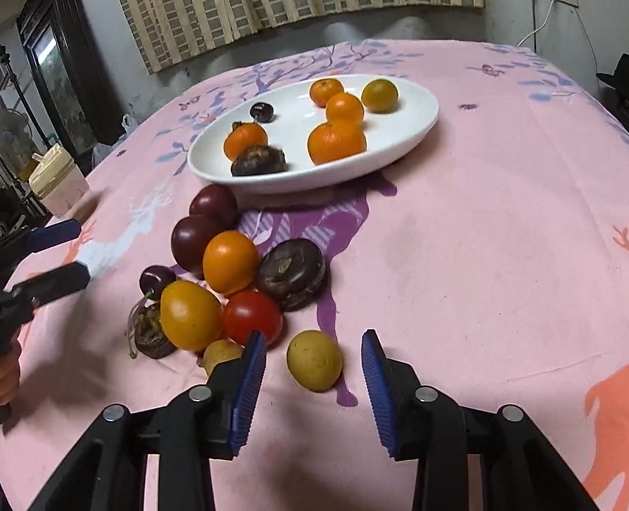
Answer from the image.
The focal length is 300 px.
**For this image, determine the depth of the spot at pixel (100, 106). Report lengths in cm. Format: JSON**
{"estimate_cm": 115.4}

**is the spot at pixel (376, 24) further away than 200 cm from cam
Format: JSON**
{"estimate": false}

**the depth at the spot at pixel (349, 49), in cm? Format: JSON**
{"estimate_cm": 52.3}

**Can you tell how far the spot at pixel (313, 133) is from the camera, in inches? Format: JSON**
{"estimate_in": 8.5}

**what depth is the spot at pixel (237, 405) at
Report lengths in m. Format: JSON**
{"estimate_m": 0.075}

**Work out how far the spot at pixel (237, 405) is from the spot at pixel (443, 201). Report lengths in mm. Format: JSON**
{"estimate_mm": 179}

